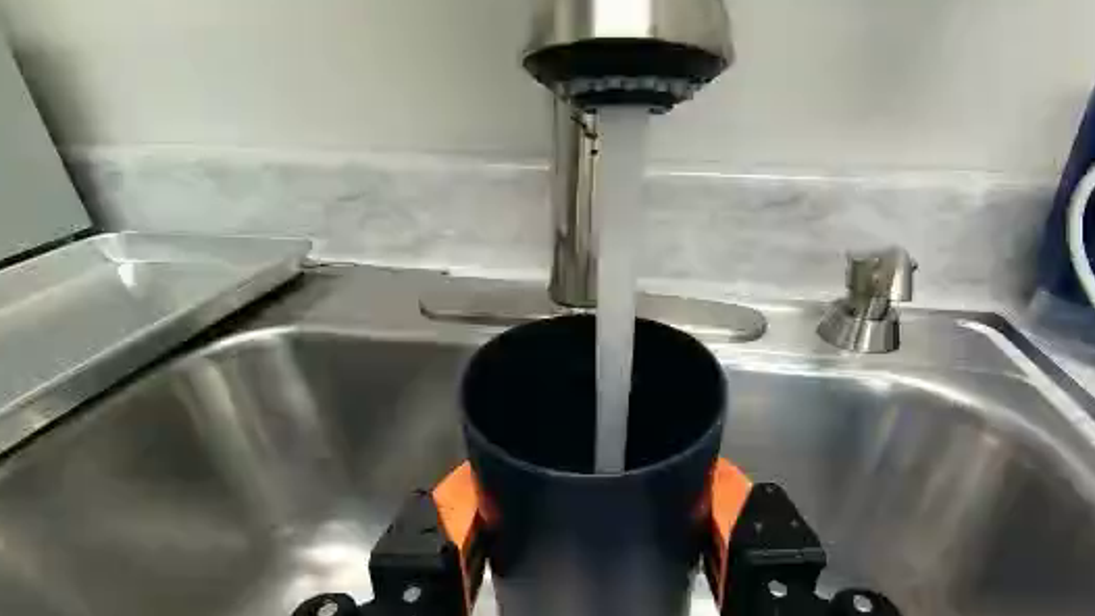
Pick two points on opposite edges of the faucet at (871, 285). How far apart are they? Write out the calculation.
Physical size ≈ 6.7 cm
Edge pixels: (854, 350), (881, 250)
Size in the image = √((881 − 854)² + (350 − 250)²) = 104 px
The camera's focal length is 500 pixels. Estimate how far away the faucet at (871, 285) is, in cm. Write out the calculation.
Distance from the camera = focal length × physical size ÷ size in the image = 500 × 6.7 ÷ 104 = 32.2 cm
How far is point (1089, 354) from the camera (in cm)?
33.1
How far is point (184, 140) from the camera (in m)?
0.47
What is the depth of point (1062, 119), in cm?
35.5
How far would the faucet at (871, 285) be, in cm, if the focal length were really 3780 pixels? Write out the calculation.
Distance from the camera = focal length × physical size ÷ size in the image = 3780 × 6.7 ÷ 104 = 243.5 cm
